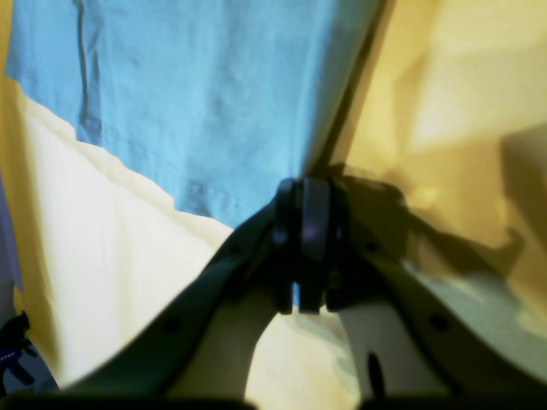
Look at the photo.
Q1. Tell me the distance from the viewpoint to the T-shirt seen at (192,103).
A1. About 15.7 cm.

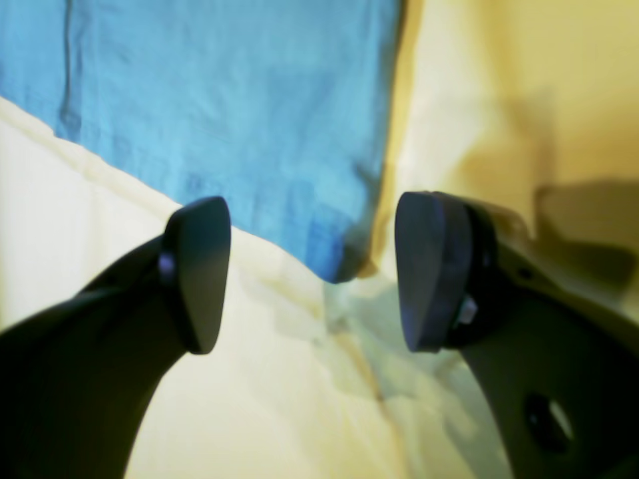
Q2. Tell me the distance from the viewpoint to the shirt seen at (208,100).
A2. About 17.5 cm.

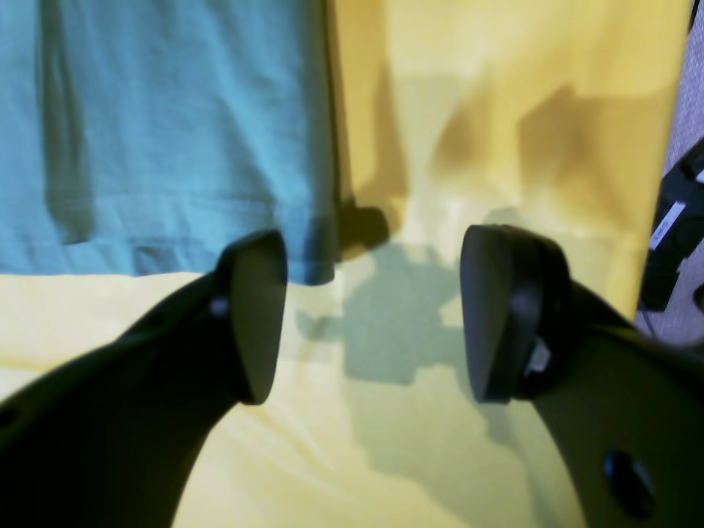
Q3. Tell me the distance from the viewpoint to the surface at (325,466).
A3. About 19.6 cm.

